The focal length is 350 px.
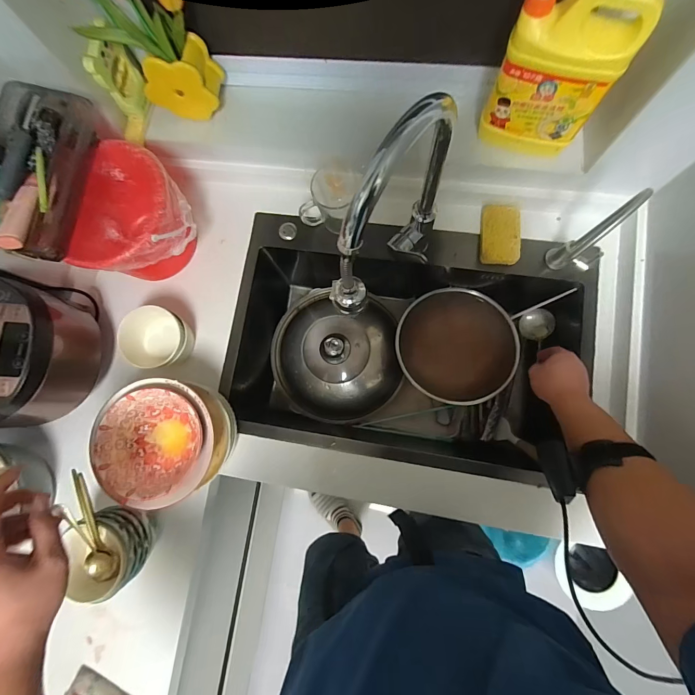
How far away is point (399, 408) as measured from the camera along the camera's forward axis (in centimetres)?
81.4

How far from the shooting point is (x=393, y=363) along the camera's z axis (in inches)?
31.87

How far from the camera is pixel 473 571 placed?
0.450m

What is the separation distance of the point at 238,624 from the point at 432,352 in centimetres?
97.7

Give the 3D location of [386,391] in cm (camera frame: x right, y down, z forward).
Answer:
(9.0, 10.3, 80.9)

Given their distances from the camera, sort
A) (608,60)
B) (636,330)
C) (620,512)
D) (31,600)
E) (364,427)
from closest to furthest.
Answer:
(31,600), (620,512), (608,60), (636,330), (364,427)

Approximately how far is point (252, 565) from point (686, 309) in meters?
1.226

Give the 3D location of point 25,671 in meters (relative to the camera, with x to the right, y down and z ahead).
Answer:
(-0.285, 0.286, 0.306)

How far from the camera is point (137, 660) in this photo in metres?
0.622

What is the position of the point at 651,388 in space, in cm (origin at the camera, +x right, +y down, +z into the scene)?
(57.9, 7.9, 66.1)

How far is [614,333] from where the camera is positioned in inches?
24.62

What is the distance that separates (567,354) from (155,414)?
2.241 feet

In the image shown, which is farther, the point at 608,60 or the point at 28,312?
the point at 28,312

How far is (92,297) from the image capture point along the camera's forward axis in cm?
71.5

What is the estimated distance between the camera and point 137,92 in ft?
2.070

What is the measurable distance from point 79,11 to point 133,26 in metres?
0.112

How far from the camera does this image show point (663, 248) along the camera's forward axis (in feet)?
2.004

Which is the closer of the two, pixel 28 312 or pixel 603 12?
pixel 603 12

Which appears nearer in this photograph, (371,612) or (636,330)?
(371,612)

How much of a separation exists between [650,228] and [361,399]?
2.078 ft

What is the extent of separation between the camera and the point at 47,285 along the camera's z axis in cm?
64.4

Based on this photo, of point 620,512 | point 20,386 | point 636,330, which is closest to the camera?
point 620,512

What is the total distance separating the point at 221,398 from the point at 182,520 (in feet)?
0.839
